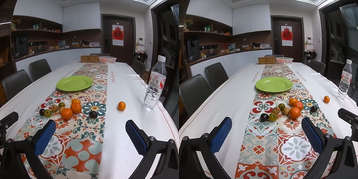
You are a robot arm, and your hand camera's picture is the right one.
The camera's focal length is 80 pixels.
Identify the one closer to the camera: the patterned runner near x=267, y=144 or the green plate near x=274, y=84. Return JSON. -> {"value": "patterned runner"}
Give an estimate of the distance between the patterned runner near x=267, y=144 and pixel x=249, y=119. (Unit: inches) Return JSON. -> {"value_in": 4.5}
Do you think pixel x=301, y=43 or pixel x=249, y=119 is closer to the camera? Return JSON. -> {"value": "pixel x=249, y=119"}
